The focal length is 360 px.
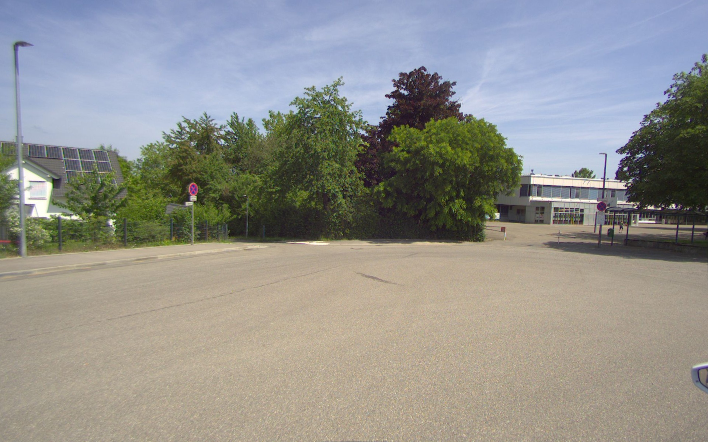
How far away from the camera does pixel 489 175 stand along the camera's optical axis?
26776 millimetres

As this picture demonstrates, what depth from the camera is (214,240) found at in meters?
19.6

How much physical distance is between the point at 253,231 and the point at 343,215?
13.5 meters

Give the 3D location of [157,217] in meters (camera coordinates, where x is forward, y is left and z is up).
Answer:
(18.99, 10.43, 0.29)

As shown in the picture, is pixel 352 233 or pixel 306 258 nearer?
pixel 306 258

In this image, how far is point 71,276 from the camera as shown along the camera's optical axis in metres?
8.74

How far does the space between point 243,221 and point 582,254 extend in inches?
1208

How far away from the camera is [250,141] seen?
43729 mm

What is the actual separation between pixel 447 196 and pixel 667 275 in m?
16.7

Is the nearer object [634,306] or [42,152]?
[634,306]

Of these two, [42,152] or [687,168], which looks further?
[42,152]

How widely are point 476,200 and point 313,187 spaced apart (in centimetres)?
1185

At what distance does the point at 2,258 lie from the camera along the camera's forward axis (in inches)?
404

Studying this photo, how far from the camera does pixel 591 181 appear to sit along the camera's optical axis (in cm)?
6712

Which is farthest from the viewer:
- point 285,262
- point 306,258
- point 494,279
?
point 306,258

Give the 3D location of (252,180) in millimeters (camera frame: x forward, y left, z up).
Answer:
(33276, 9582, 3824)

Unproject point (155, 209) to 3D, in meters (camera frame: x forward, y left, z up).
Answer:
(18.66, 10.36, 0.69)

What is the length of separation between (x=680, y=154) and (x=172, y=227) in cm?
2725

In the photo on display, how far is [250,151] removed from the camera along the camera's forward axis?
145ft

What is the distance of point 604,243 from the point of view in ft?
82.8

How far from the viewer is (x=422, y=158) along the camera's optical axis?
25.8 meters

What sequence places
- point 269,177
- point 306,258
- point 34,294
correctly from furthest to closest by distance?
point 269,177, point 306,258, point 34,294

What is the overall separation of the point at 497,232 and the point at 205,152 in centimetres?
3396
